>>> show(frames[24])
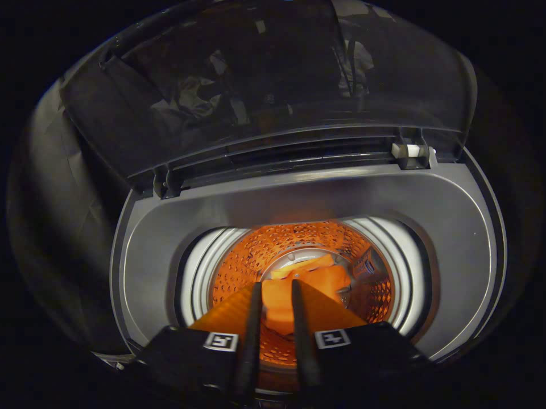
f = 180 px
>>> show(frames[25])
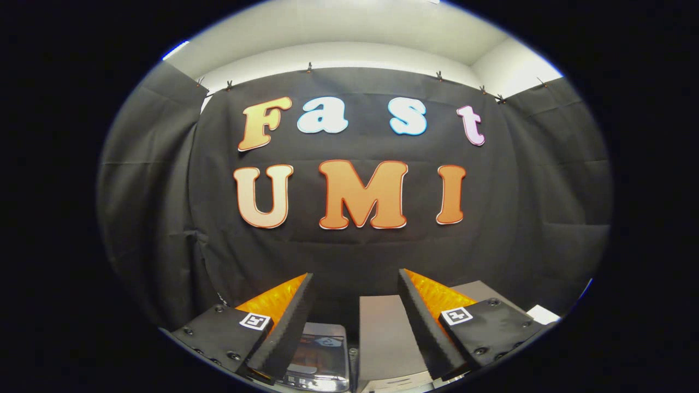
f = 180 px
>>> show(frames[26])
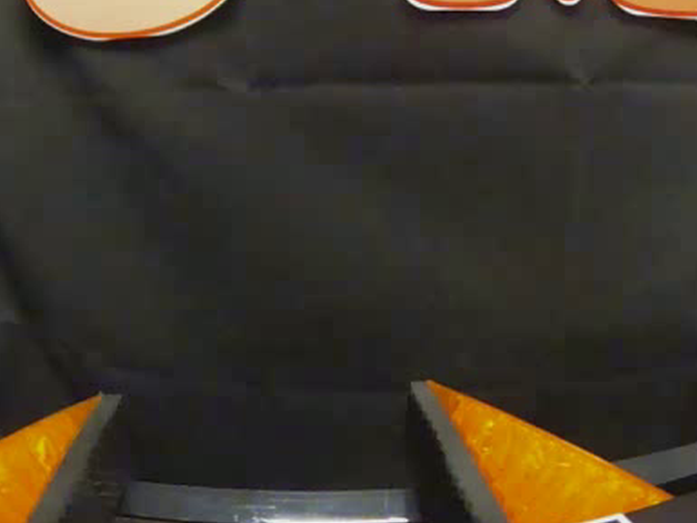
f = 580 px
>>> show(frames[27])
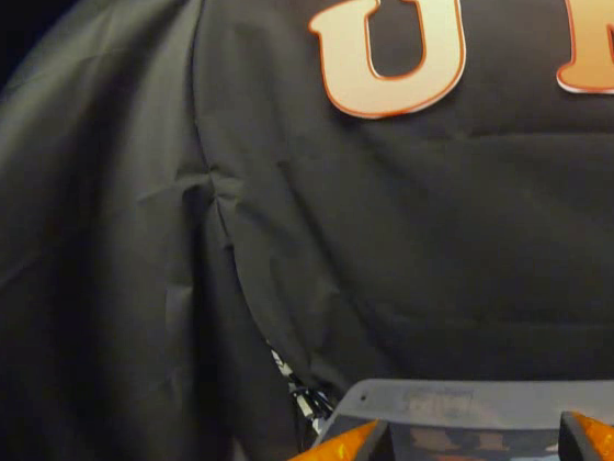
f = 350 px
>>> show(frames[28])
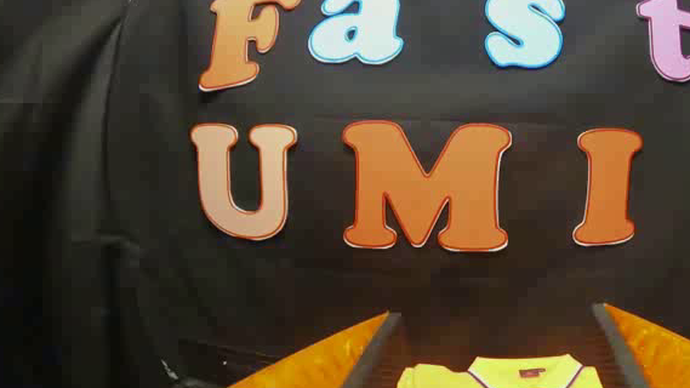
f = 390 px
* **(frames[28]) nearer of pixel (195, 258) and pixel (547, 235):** pixel (547, 235)
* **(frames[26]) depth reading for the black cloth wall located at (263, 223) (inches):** 24.6
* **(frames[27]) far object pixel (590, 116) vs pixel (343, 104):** pixel (343, 104)
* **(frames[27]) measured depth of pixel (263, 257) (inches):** 32.0
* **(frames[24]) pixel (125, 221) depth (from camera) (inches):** 6.3
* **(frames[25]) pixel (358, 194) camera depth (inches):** 29.1
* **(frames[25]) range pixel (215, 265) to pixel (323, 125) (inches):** 41.3
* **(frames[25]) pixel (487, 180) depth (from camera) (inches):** 29.4
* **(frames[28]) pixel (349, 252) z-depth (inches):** 37.1
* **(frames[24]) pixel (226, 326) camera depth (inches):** 3.0
